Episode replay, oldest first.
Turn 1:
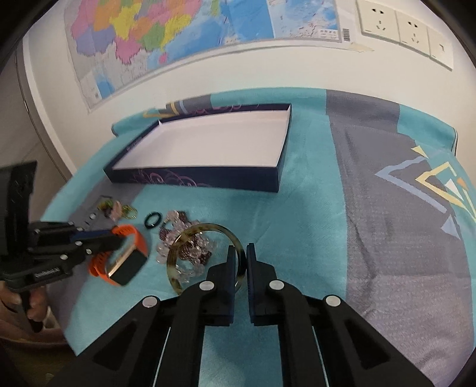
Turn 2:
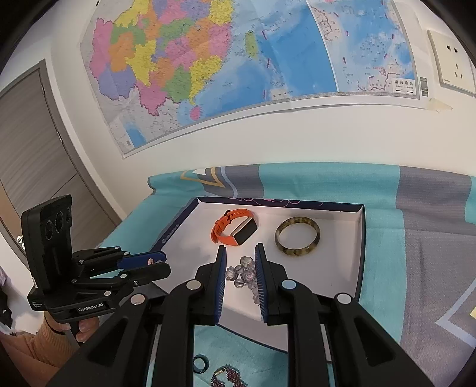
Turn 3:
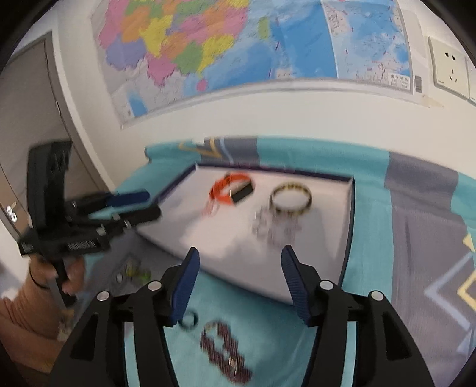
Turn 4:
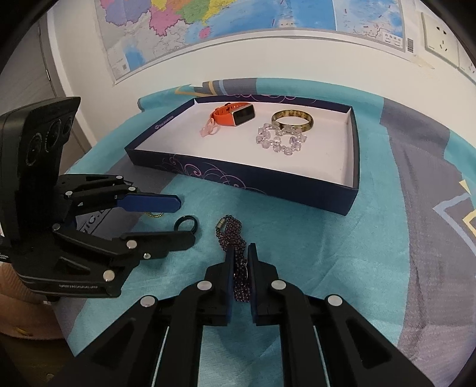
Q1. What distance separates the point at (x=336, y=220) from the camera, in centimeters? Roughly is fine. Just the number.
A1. 13

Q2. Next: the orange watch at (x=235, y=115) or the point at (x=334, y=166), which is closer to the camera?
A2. point at (x=334, y=166)

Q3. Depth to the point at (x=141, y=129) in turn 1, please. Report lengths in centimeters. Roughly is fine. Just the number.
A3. 47

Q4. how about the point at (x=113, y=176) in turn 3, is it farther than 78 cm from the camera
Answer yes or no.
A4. yes

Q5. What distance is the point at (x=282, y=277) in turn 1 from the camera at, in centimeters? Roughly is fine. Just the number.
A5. 12

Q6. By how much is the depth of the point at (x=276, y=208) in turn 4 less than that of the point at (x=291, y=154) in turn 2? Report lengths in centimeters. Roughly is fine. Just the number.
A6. 15

